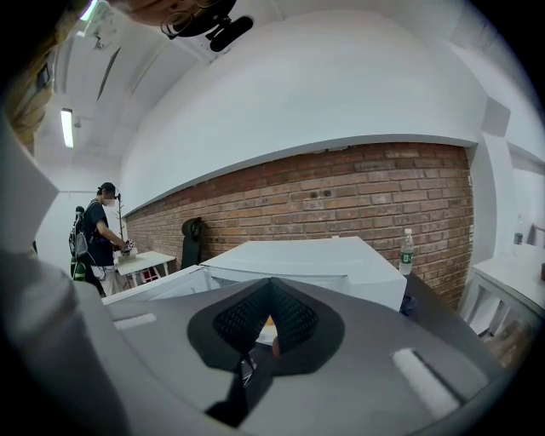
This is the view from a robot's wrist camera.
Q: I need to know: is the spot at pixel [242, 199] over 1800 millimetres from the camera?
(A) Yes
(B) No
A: B
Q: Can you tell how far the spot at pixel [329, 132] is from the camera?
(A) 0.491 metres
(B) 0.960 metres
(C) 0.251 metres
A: A
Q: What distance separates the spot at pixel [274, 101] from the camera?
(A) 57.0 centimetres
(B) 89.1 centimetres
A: A
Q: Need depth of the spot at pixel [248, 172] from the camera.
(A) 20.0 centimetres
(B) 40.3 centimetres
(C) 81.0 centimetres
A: C
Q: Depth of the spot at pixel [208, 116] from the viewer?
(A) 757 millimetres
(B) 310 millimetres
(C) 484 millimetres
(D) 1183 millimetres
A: A
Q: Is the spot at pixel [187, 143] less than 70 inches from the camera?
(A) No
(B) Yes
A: B
